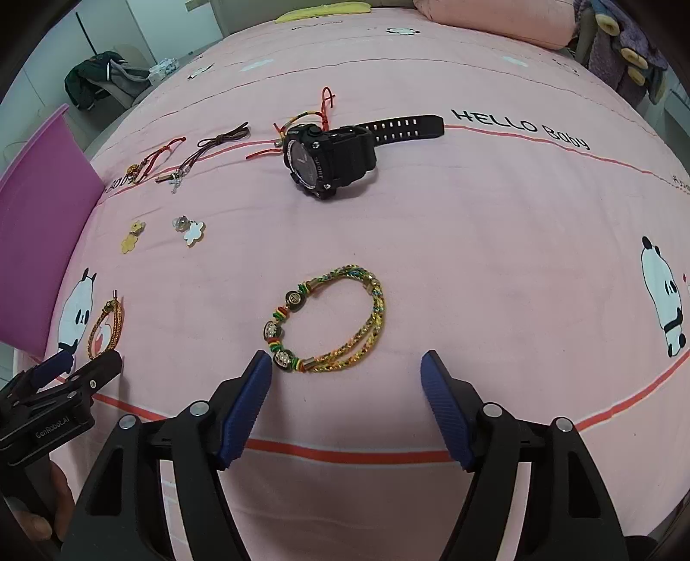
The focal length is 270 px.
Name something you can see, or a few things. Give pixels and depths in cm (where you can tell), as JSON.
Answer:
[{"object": "beaded gold bracelet", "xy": [332, 319]}, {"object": "dark jacket", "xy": [104, 78]}, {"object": "black sport watch", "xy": [328, 160], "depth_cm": 14.8}]

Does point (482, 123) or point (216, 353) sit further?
point (482, 123)

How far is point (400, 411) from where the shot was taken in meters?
0.11

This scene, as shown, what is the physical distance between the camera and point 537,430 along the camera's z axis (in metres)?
0.07

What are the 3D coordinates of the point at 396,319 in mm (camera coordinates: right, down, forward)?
(24, 12, 130)

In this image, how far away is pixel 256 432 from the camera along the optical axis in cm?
11.4

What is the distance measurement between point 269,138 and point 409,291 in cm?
20.5

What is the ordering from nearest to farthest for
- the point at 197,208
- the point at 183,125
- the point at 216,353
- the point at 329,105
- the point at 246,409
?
1. the point at 246,409
2. the point at 216,353
3. the point at 197,208
4. the point at 329,105
5. the point at 183,125

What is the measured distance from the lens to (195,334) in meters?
0.14

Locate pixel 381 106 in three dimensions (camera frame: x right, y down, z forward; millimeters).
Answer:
(36, -196, 225)

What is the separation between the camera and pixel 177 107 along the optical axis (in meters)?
0.35

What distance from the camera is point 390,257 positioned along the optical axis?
0.477 ft

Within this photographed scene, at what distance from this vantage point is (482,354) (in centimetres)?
11.6

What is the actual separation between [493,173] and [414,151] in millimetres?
66

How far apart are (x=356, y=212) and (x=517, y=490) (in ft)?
0.61

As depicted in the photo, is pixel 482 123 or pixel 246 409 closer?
pixel 246 409

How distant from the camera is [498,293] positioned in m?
0.13

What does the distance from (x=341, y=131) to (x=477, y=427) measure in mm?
171
